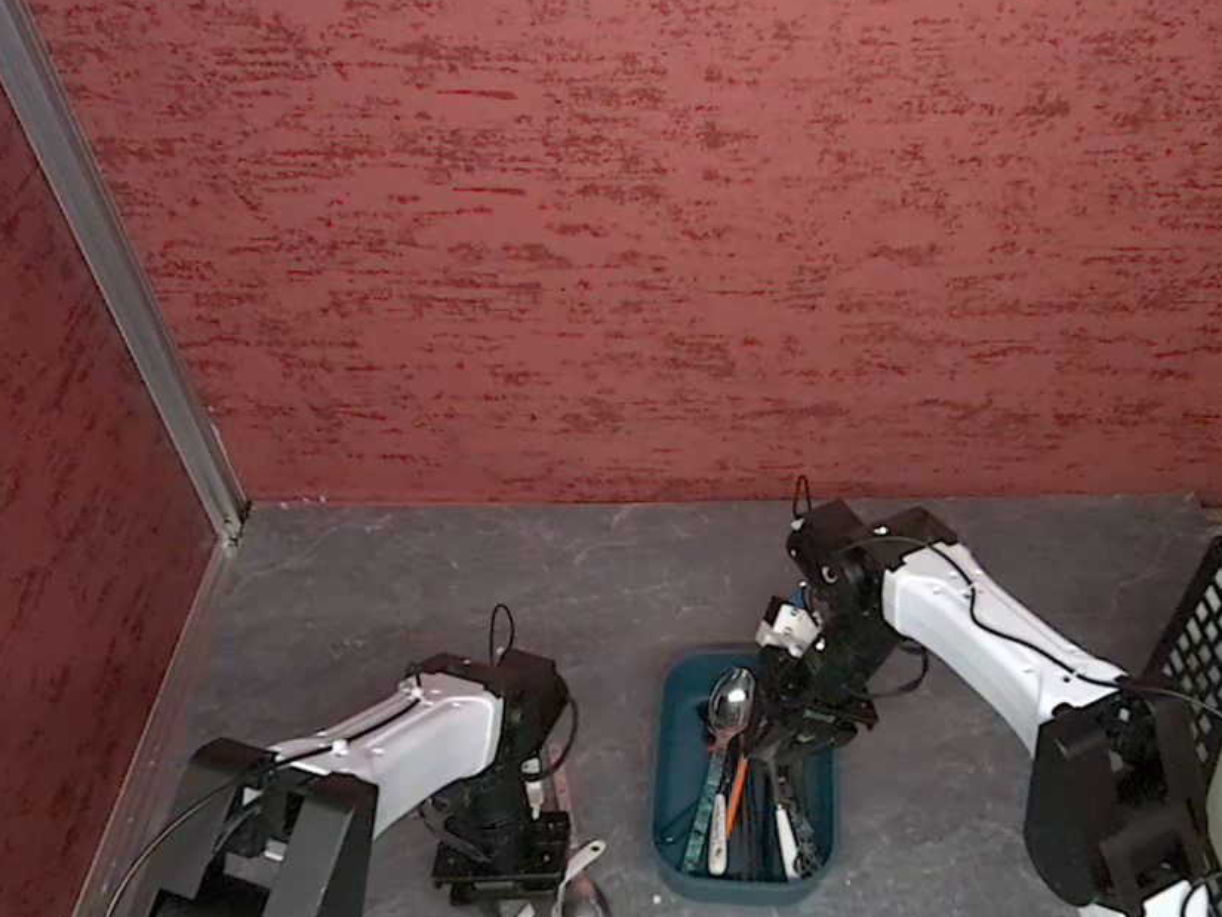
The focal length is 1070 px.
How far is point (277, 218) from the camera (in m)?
0.989
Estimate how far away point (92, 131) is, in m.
0.927
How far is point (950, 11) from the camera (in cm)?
83.9
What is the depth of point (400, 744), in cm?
59.5
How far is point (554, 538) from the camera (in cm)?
120.8
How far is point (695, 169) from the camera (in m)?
0.940
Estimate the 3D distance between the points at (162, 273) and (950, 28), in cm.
75.0
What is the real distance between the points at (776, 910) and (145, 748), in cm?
66.0
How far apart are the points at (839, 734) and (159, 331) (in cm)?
76.9
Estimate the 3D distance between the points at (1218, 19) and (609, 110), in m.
0.492
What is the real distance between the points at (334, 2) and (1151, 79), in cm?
66.1
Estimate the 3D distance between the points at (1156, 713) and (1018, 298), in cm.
56.4
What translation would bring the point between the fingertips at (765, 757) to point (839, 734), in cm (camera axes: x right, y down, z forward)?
5.9, -2.8, -5.7
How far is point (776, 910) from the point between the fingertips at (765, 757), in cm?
13.2
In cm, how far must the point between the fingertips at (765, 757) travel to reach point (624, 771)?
14.2
